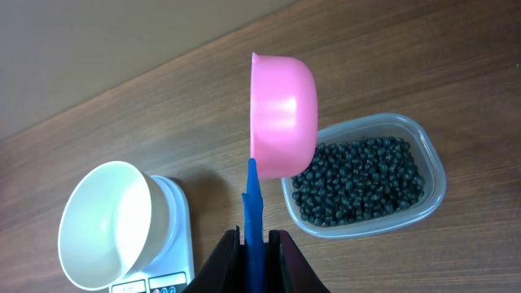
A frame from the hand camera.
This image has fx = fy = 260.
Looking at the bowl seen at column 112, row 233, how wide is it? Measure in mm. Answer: 167 mm
